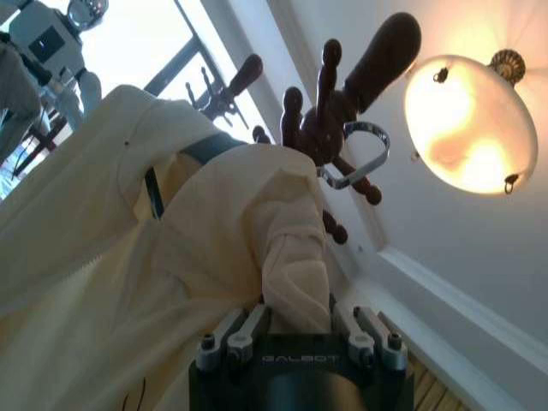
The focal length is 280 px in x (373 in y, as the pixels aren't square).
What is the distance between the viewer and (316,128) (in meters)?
0.49

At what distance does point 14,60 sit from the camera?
1097 mm

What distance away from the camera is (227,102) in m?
1.18
